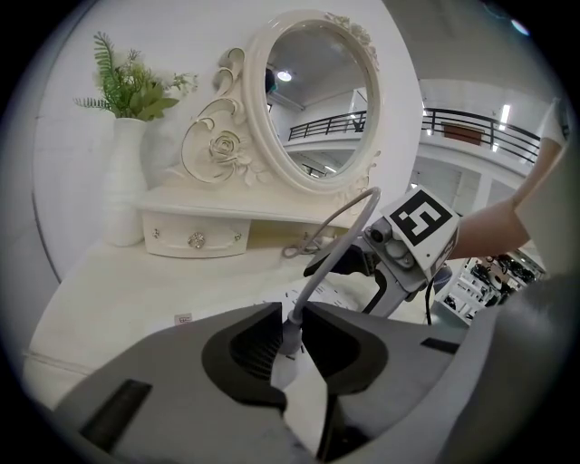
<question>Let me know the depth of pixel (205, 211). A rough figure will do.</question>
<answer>Around 0.16 m</answer>
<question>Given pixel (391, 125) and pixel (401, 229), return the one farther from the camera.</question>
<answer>Pixel (391, 125)</answer>
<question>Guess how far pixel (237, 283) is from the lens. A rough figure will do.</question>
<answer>Around 0.18 m</answer>
